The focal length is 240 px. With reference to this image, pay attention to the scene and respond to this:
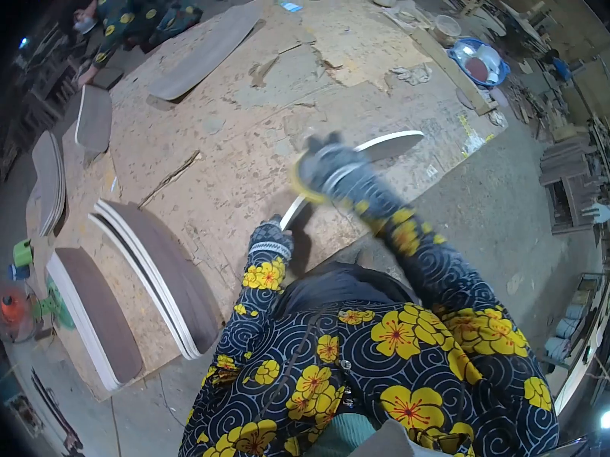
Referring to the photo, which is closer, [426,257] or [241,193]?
[426,257]

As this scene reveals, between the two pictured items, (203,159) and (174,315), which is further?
(203,159)

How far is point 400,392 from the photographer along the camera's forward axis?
16.4cm

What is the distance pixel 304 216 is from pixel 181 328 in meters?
0.424

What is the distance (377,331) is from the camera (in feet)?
0.802

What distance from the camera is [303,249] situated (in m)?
0.642

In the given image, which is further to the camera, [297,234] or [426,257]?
[297,234]

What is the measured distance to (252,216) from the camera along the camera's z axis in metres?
0.634

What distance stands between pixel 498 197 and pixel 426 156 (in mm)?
1531

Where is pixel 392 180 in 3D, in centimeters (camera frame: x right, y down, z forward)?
(25.7, -14.5, 65.7)

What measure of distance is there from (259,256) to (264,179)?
298 millimetres

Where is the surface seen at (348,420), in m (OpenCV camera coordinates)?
(0.035, 0.167, 0.152)

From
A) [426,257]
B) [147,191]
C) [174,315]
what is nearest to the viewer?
[426,257]

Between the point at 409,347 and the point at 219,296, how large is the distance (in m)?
0.541

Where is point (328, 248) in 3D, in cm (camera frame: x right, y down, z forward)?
(6.5, 5.4, 64.2)

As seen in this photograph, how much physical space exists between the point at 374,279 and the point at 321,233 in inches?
9.30

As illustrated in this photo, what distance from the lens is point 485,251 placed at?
1.449m

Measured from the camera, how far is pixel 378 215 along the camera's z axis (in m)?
0.324

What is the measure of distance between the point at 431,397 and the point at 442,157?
757 millimetres

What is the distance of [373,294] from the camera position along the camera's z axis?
1.245 ft

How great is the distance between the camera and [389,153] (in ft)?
2.154

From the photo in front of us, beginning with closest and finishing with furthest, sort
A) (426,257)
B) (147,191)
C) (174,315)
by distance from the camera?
1. (426,257)
2. (174,315)
3. (147,191)

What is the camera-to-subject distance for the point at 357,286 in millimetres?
406
